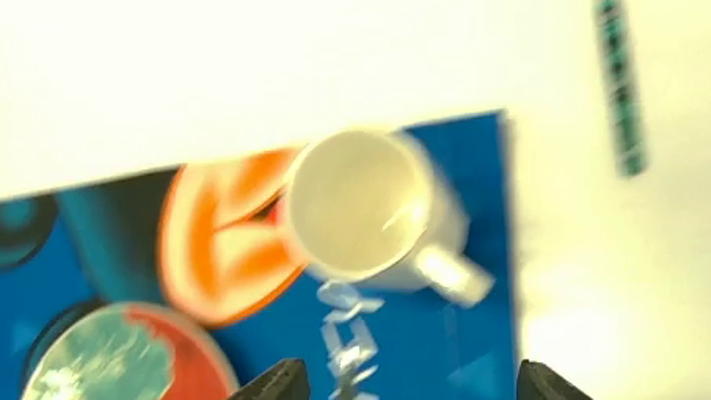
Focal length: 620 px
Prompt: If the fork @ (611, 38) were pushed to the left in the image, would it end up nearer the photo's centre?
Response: yes

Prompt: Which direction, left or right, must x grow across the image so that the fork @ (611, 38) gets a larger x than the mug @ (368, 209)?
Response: right

